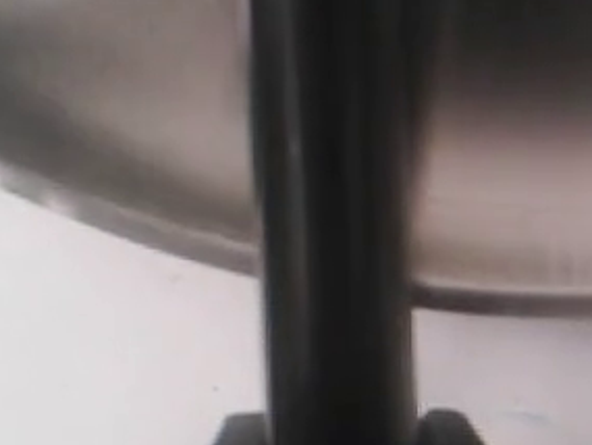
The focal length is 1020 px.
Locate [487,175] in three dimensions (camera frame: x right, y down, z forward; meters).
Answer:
(0.024, -0.006, 0.130)

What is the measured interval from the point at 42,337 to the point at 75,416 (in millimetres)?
15

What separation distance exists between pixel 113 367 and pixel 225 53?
0.187 ft

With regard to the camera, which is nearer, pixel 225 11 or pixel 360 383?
pixel 360 383

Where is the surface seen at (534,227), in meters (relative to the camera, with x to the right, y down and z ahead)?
(0.031, 0.001, 0.132)

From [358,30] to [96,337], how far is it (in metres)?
0.079

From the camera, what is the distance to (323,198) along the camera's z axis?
9.9 centimetres

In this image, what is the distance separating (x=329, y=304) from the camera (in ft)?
0.328

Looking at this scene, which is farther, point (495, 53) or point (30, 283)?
point (30, 283)

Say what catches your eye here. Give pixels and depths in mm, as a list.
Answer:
- knife (329, 134): 99 mm

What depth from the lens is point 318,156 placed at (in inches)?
3.91

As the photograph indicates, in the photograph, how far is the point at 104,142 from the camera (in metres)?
0.140

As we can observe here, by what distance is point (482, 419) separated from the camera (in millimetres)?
149

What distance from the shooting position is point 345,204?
0.100 metres

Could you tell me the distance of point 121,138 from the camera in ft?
0.457

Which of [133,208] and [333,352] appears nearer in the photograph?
[333,352]

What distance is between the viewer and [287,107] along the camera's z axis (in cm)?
10.0

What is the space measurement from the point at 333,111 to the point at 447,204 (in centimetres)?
3.8
